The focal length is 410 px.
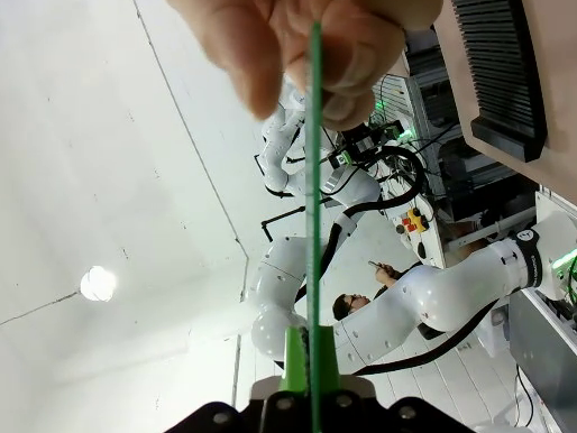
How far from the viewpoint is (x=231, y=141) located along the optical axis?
4.899 metres

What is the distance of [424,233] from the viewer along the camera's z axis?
7.058ft

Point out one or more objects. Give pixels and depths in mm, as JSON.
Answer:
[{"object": "ceiling lamp", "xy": [98, 282], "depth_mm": 3313}]

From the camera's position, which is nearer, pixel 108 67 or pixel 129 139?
pixel 108 67

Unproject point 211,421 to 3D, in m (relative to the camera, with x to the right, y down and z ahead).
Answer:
(-0.020, 0.053, 0.094)

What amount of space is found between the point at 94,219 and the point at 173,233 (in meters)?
1.155

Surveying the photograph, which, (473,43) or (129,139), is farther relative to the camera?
(129,139)

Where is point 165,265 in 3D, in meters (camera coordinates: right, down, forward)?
(-1.776, 0.690, 5.620)

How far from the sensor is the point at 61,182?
4.926 meters

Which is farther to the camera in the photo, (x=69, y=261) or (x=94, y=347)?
(x=69, y=261)

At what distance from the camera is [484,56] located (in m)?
0.570

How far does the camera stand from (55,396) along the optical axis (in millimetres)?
4161

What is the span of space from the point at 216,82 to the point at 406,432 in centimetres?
481.2

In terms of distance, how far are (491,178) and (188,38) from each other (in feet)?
12.133

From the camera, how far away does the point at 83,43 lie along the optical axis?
4179 millimetres

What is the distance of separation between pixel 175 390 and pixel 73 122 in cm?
350.2

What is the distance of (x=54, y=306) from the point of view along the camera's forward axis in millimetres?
5350

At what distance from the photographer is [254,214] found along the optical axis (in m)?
5.385
